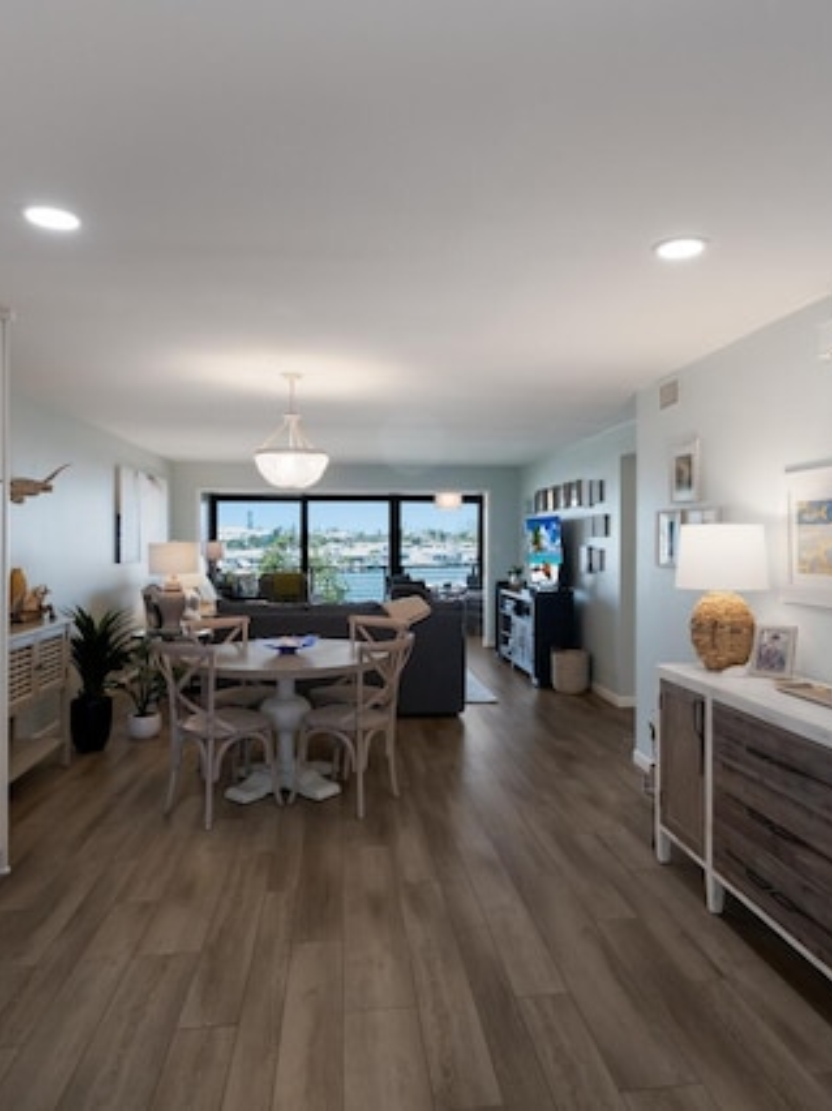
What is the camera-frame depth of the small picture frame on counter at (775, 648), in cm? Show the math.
Opposite edges: (773, 624), (773, 678)
Physical size parallel to the image plane ≈ 22.1 cm
Size in the image = 678 - 624 = 54 px
Focal length ≈ 780 px
Depth = focal length * physical size / size in the image = 780 * 22.1 / 54 = 319.2 cm
